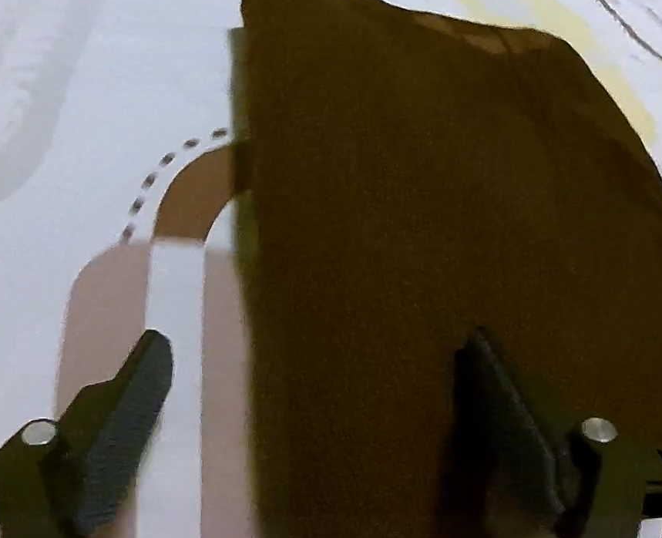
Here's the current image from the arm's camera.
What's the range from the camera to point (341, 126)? 6.0 inches.
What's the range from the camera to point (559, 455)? 2.9 inches.
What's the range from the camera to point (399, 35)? 7.7 inches.
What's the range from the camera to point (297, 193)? 5.5 inches.
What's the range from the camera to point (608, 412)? 5.1 inches.
